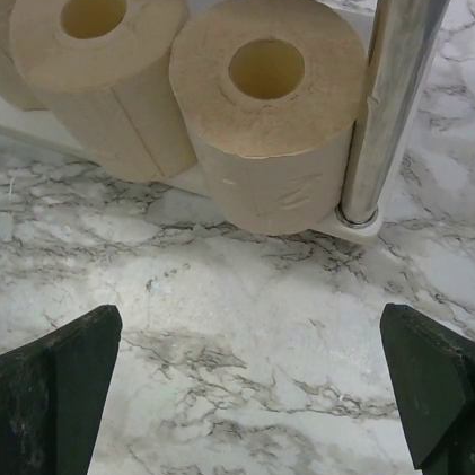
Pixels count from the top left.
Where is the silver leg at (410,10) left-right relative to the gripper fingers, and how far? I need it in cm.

Close to 5.5cm to the right.

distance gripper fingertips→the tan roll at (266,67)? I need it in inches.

roughly 6.6in

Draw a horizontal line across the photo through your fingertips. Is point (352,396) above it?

No.

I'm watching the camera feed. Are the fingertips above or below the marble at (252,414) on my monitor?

In the 2D image, the fingertips are above the marble at (252,414).

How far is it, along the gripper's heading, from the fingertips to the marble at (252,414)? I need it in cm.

The marble at (252,414) is 4.6cm ahead.

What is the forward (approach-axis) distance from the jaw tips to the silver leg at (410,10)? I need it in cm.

About 7.5cm, forward only.

